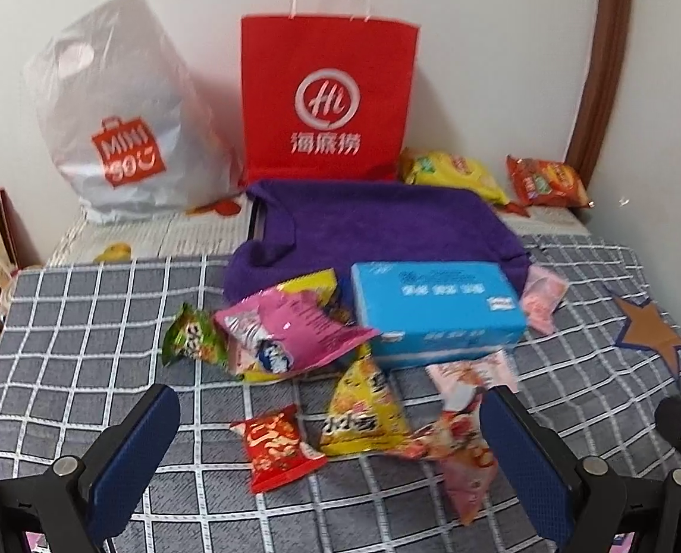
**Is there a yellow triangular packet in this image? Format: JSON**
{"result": true}

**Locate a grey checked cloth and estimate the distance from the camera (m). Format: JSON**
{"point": [110, 322], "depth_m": 0.325}

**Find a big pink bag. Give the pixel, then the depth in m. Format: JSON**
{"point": [289, 332], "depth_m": 0.252}

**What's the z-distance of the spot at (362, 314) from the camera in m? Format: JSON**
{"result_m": 0.300}

